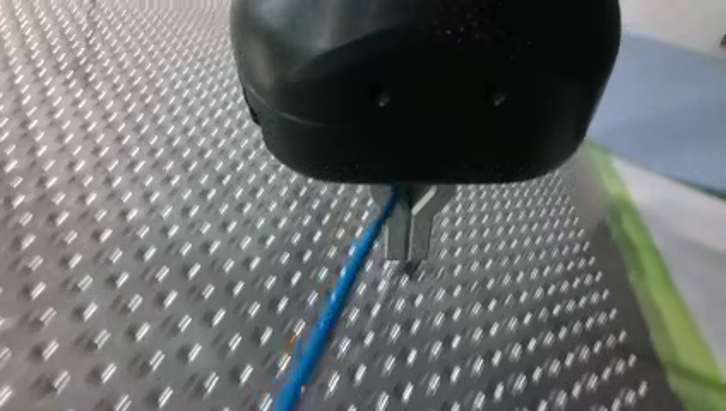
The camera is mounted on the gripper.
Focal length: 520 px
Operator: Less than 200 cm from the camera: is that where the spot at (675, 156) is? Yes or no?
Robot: Yes.
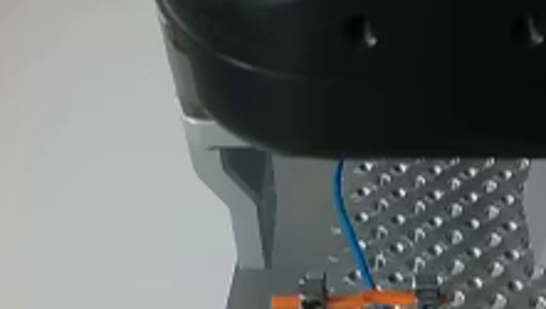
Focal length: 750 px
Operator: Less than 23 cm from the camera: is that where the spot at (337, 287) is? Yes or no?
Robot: No.
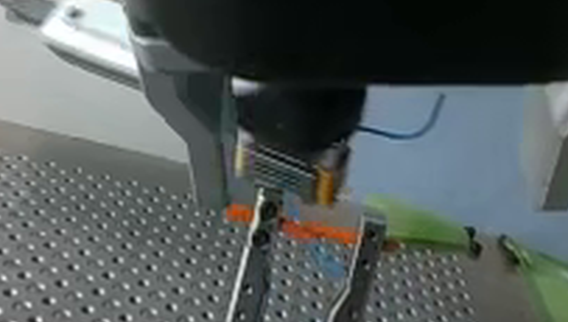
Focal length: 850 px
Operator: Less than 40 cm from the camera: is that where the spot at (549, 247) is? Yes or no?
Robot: No.
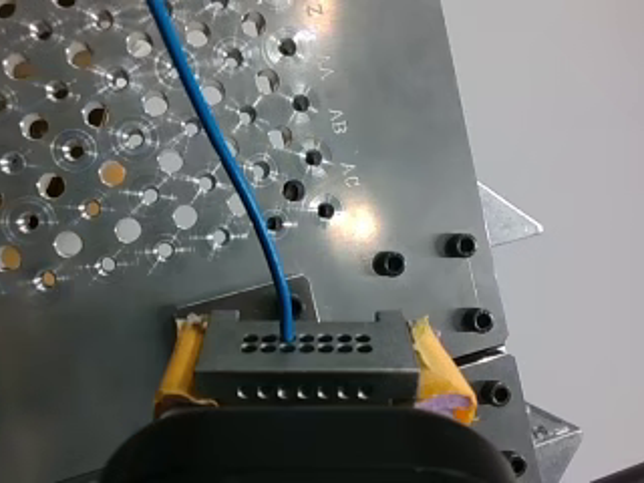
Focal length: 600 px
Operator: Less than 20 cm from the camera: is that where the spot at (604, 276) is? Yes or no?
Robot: No.
